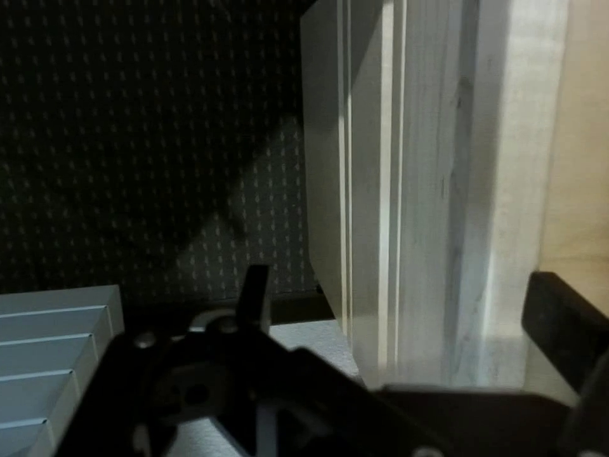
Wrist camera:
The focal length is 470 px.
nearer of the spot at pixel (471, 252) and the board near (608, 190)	board near (608, 190)
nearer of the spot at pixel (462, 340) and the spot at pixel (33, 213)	spot at pixel (462, 340)
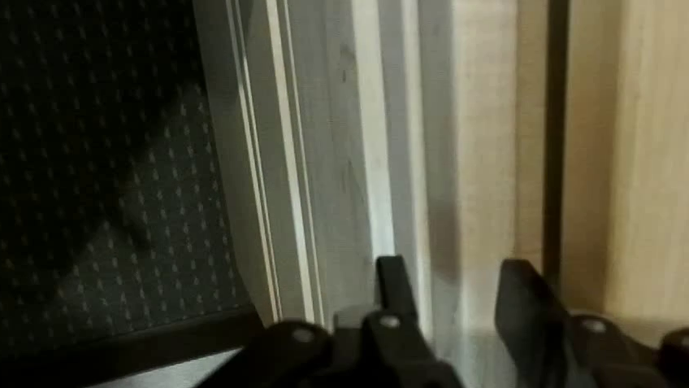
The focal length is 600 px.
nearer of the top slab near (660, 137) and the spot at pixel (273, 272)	top slab near (660, 137)
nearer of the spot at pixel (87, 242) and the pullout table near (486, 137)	pullout table near (486, 137)
